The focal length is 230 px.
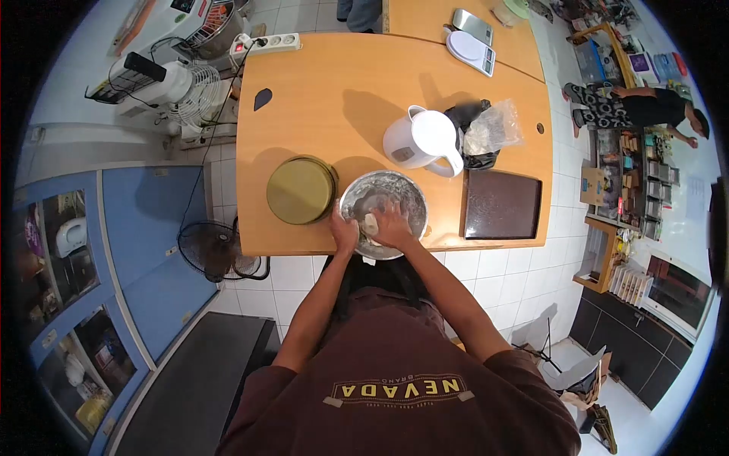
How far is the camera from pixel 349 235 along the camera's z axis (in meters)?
0.568

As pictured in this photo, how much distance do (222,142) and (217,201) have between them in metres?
0.380

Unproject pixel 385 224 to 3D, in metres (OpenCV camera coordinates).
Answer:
(0.042, -0.031, 0.594)

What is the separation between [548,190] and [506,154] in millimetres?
267

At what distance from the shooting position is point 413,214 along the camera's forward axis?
66.1 centimetres

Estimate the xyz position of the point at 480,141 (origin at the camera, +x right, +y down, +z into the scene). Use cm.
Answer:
(33.5, -28.5, 60.4)

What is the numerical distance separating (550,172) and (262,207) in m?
1.086

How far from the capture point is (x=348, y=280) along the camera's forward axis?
0.552m

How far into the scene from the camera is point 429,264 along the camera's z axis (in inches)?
19.59

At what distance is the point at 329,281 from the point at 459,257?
1.270m

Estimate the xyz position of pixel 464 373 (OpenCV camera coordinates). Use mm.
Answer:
(123, 176, 246)

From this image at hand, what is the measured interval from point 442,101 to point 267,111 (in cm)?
54.7

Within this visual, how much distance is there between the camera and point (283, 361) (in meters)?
0.331

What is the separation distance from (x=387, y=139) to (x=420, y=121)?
18.1 centimetres

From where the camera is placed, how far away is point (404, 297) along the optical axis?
0.499 m

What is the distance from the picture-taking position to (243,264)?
1.131 meters

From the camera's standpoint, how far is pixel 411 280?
1.905 feet

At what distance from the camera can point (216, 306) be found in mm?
1226
